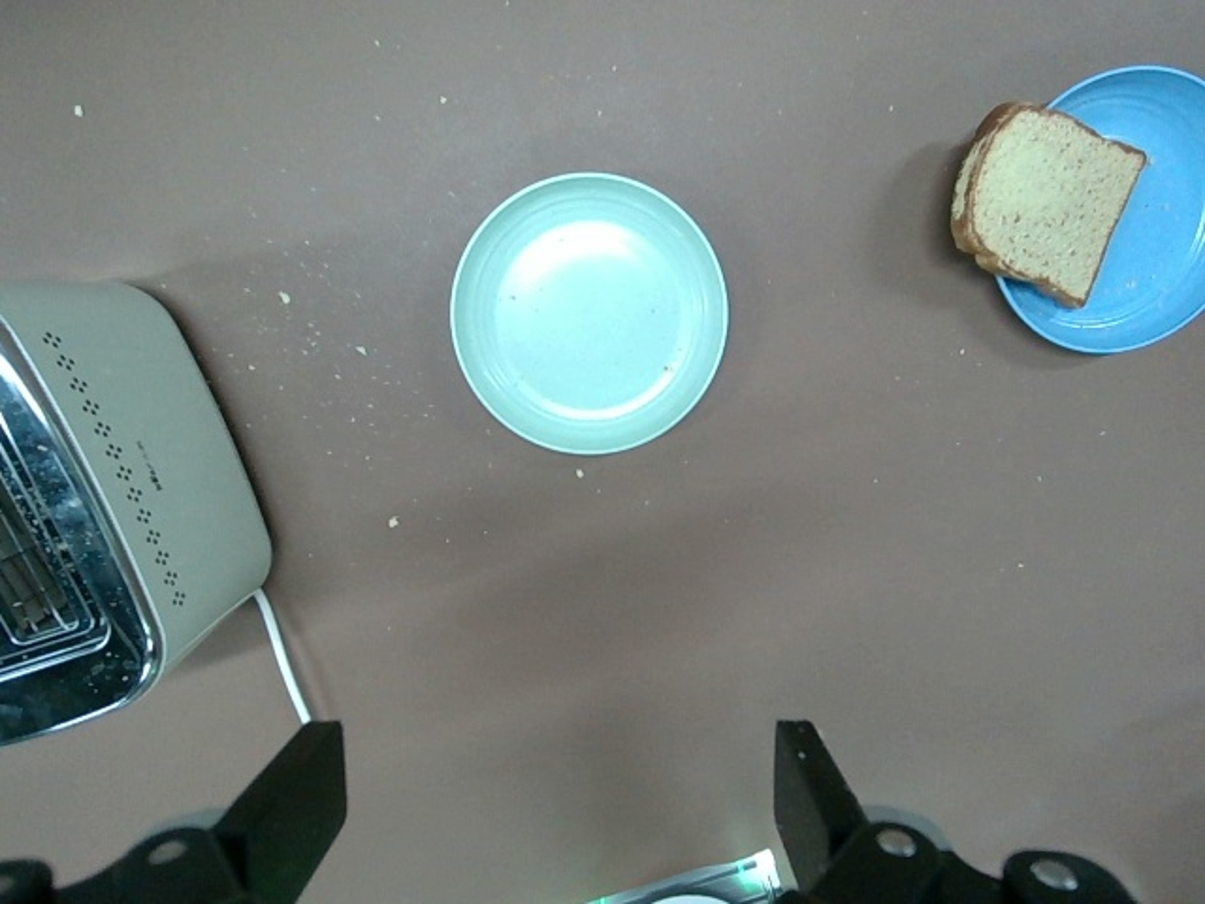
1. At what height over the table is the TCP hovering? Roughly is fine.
0.41 m
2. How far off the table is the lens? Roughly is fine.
0.55 m
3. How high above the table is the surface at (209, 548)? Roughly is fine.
0.10 m
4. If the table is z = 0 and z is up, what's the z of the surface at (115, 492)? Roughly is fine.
0.16 m
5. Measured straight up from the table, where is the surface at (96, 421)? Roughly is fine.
0.15 m
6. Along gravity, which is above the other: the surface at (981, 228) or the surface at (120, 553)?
the surface at (120, 553)
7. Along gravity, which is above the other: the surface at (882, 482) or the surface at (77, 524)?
the surface at (77, 524)
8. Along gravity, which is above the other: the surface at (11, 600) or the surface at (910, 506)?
the surface at (11, 600)
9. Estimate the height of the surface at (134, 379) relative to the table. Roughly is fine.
0.10 m
